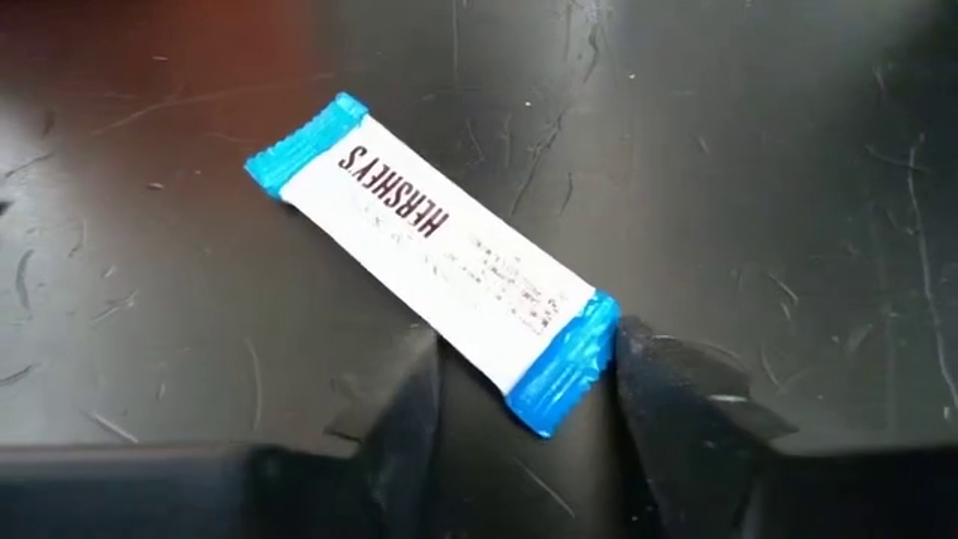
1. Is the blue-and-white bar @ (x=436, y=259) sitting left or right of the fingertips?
left
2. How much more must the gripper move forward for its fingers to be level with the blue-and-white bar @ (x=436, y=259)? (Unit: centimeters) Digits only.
0.7
